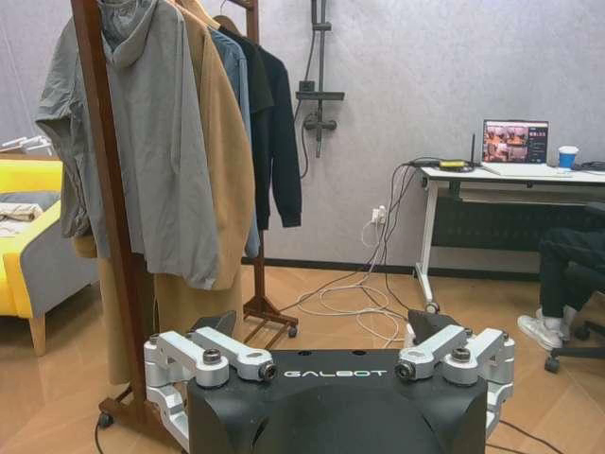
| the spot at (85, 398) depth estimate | 53.2 in. |
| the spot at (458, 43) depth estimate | 79.5 in. |
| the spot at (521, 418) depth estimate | 51.1 in. |
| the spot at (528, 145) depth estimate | 77.2 in. |
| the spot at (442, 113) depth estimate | 84.1 in. |
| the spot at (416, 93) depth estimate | 83.5 in. |
